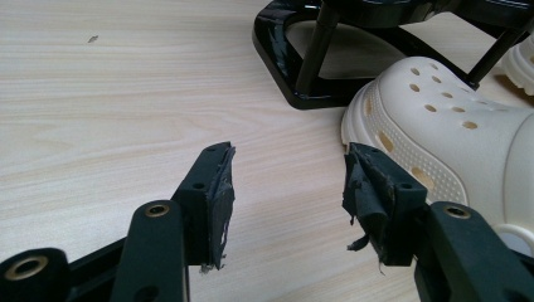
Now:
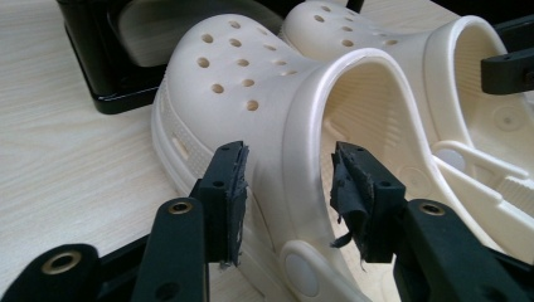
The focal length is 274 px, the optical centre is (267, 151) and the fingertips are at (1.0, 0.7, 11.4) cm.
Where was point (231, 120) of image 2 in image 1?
[448, 131]
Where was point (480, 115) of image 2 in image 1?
out of view
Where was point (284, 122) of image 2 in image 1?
[511, 140]
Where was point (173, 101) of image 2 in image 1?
[387, 109]
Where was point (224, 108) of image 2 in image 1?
[440, 123]
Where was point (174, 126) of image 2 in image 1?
[384, 127]
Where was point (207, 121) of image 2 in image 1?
[423, 128]
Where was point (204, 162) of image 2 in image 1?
[412, 157]
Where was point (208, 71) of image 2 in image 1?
[419, 94]
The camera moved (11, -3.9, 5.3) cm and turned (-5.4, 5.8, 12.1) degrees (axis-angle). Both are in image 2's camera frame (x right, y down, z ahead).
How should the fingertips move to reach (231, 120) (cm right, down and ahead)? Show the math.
Match in image 1: (448, 131)
Lens distortion: small
Corrected for the turn = (448, 131) rotated by (5.4, -5.8, -12.1) degrees = (403, 74)
Parallax in x = 403 - 231 = 172 px
Pixels from centre = 403 - 267 = 136 px
Depth = (focal length * move right - pixels from centre * move ahead) / parallax = (274 * 11 - 136 * 5.3) / 172 = (3014 - 720.8) / 172 = 2293.2 / 172 = 13.3 cm
Right of the camera = (x - centre x) * depth / focal length = (231 - 267) * 13.3 / 274 = -1.7 cm
Down from the camera = (y - centre y) * depth / focal length = (120 - 151) * 13.3 / 274 = -1.5 cm
Offset = (right, down, depth) - fingertips = (-1.7, -1.5, 13.3) - (1.0, 0.7, 11.4) = (-2.7, -2.2, 1.9) cm
Would closing now pinch that exact spot? no
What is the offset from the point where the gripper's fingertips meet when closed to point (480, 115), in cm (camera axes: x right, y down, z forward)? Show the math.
Match in image 1: out of view, so can't triangulate
Depth: about 18.6 cm
Right of the camera: about 14.6 cm
Down from the camera: about -2.5 cm
Offset = (right, down, depth) - fingertips = (14.6, -2.5, 18.6) - (1.0, 0.7, 11.4) = (13.6, -3.2, 7.2) cm
Would closing now pinch that exact spot? no
